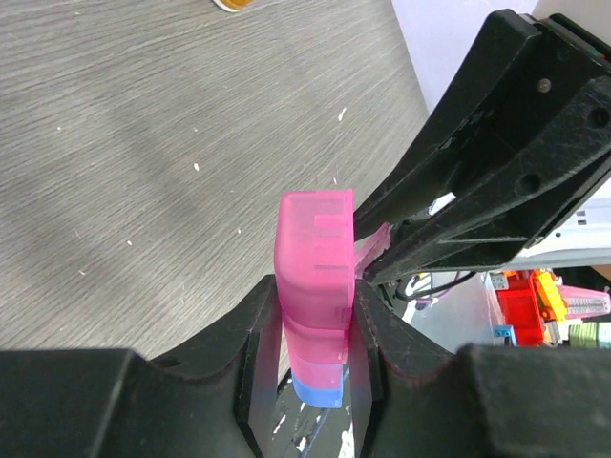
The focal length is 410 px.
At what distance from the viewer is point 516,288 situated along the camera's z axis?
88.5 centimetres

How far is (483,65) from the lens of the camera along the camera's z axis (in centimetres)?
17.1

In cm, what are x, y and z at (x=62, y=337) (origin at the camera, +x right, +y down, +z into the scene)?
(-13.5, 6.0, 23.1)

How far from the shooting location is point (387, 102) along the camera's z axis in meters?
0.597

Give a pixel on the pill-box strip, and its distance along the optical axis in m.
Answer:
(316, 243), 0.116 m

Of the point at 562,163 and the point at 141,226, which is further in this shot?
the point at 141,226

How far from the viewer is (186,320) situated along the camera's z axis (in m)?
0.295

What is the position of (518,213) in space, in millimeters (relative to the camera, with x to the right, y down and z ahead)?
(100, -7, 189)

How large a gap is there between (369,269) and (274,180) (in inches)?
8.48

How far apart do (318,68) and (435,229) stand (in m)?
0.347

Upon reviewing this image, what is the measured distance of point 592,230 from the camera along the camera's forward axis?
430 millimetres

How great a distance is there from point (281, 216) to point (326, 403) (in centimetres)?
9.7

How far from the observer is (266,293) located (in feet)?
0.387

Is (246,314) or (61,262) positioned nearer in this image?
(246,314)

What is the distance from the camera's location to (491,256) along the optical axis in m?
0.206

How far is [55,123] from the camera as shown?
0.244 m

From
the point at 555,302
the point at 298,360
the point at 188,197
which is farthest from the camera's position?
the point at 555,302

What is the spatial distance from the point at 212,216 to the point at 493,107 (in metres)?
0.217
